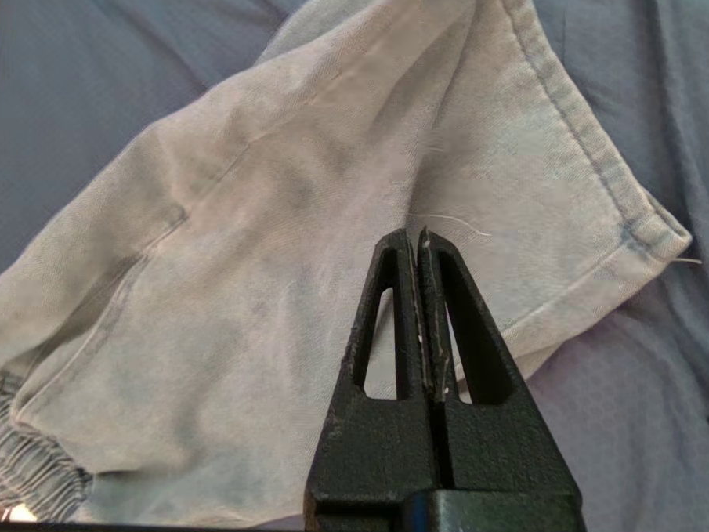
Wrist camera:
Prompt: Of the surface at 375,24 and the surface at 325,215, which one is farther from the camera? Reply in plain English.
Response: The more distant is the surface at 325,215.

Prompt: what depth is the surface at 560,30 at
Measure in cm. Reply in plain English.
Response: Close to 31.8 centimeters.

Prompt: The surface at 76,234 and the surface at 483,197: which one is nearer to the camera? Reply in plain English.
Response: The surface at 483,197 is closest.

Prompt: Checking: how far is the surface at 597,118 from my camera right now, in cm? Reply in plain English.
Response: 30.6 centimeters, roughly.

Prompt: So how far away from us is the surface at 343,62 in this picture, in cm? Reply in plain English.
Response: It's about 27.5 centimeters away.

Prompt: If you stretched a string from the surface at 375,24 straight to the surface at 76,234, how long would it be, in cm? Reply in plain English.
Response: Estimated: 25.6 centimeters.

